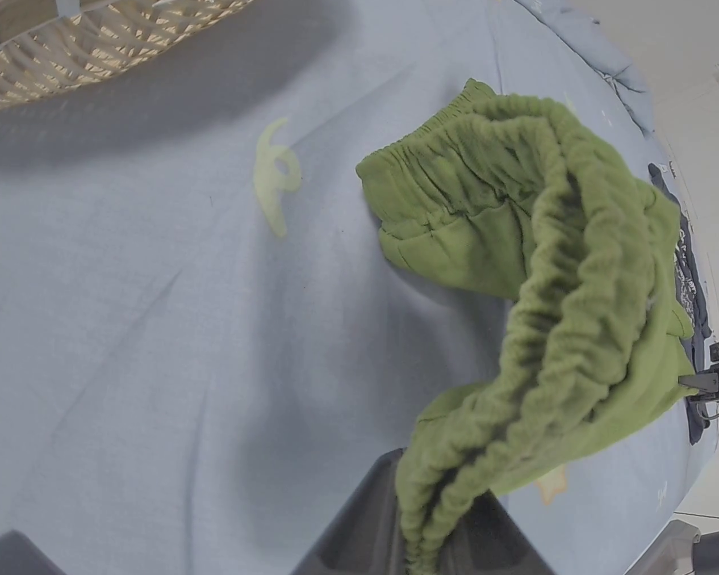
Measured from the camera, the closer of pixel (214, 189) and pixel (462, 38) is pixel (214, 189).
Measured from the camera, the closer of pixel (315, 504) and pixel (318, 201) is pixel (315, 504).
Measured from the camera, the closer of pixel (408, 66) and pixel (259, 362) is pixel (259, 362).
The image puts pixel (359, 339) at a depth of 12cm.
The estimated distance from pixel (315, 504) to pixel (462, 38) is 36cm.
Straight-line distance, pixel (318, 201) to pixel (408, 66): 13cm.
